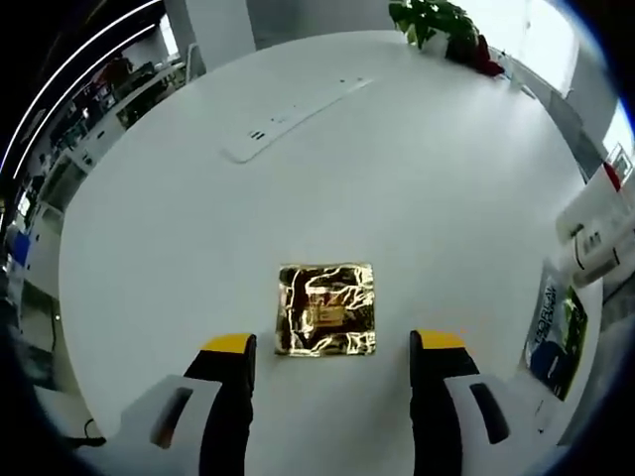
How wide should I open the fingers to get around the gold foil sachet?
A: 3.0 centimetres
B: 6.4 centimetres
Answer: B
